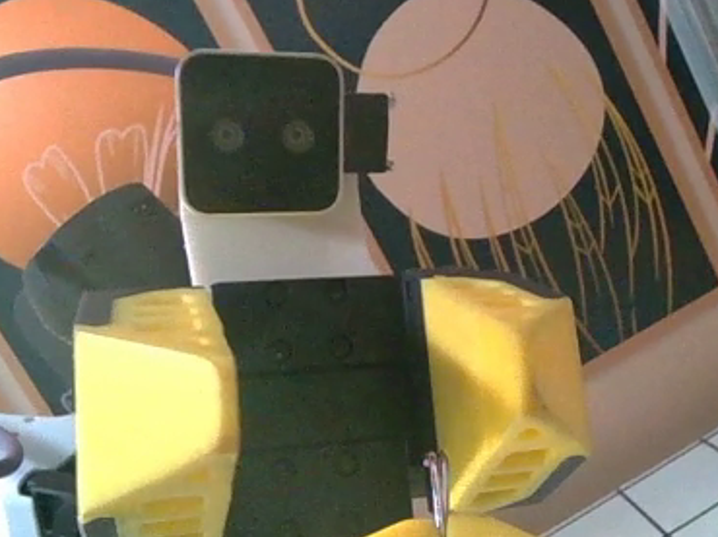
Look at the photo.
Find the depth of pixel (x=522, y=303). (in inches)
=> Approximately 6.2 in.
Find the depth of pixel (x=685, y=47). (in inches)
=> Approximately 30.1 in.
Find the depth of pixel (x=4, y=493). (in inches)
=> Approximately 12.2 in.
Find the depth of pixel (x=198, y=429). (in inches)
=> Approximately 4.8 in.
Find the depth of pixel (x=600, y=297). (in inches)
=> Approximately 31.1 in.
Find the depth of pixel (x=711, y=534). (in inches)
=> Approximately 24.1 in.
